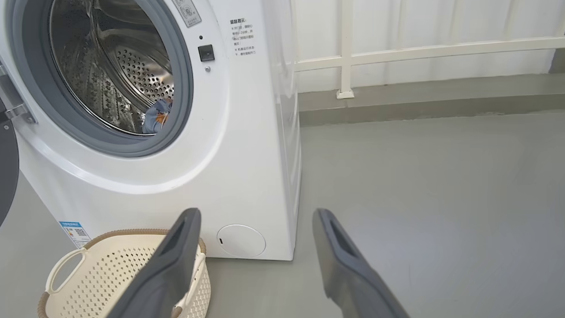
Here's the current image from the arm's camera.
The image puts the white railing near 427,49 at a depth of 1.152 m.
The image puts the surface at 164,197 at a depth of 0.538 m.
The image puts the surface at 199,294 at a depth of 0.462 m.
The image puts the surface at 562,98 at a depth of 1.085 m.
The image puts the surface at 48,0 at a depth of 0.412 m.
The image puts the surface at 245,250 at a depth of 0.596 m.
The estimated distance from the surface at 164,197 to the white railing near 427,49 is 1.100 m.
